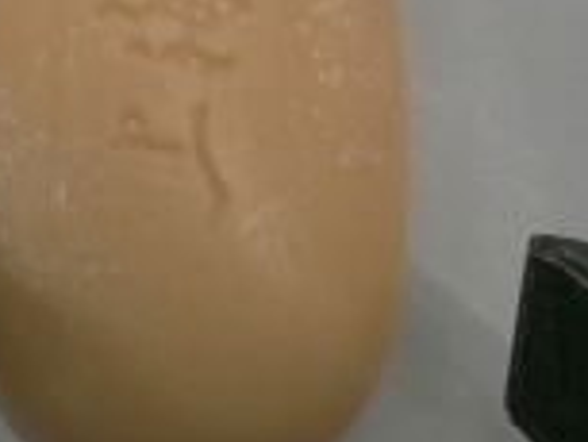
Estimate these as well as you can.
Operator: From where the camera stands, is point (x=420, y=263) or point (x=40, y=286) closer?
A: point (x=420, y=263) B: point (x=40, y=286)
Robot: B: point (x=40, y=286)
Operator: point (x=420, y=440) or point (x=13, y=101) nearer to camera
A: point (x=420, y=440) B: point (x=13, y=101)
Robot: B: point (x=13, y=101)
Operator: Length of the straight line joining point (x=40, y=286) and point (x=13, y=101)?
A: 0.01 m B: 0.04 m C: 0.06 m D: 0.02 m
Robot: D: 0.02 m
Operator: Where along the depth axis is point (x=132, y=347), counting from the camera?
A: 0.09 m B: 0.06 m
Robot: A: 0.09 m
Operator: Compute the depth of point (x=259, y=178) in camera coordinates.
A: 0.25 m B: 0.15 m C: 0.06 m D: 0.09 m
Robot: D: 0.09 m
